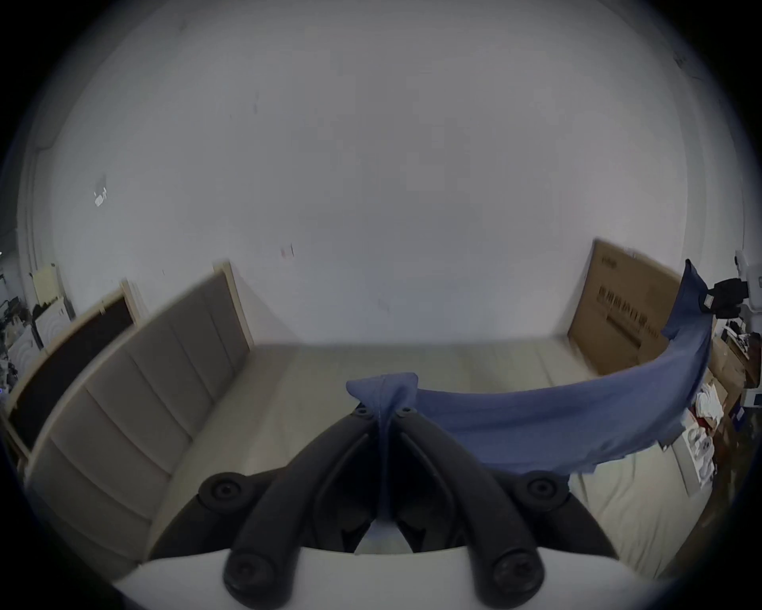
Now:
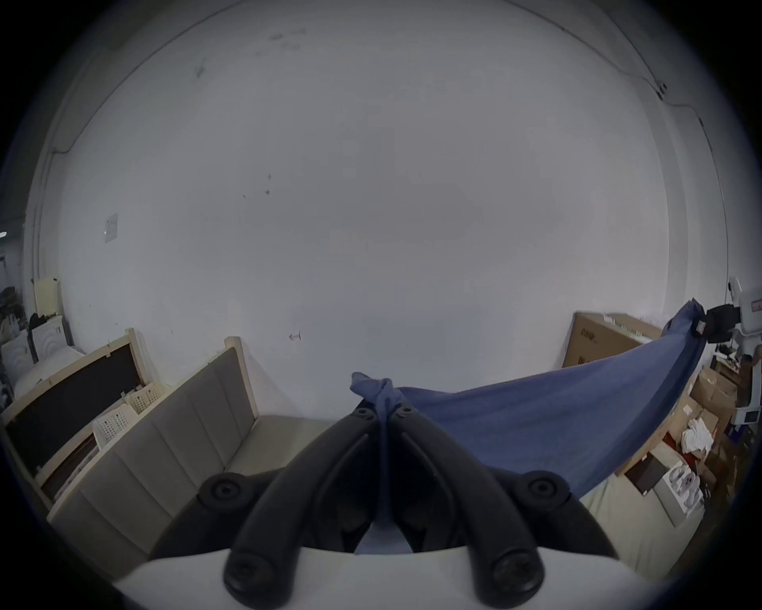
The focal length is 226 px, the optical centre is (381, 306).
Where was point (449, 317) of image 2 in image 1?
[458, 221]
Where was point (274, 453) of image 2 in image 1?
[267, 383]
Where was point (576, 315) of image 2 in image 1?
[596, 242]
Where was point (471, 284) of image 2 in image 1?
[482, 185]
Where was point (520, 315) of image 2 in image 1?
[537, 227]
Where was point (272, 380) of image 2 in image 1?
[266, 304]
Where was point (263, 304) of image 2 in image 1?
[251, 219]
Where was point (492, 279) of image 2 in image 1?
[505, 183]
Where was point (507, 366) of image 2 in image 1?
[523, 285]
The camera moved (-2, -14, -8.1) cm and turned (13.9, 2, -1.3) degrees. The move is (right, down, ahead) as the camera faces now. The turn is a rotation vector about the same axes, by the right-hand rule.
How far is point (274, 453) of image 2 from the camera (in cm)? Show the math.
In image 1: (267, 383)
Lens distortion: too large to triangulate
Estimated depth ≈ 67.4 cm
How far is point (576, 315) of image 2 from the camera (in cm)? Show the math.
In image 1: (596, 242)
Lens distortion: too large to triangulate
Estimated depth ≈ 81.2 cm
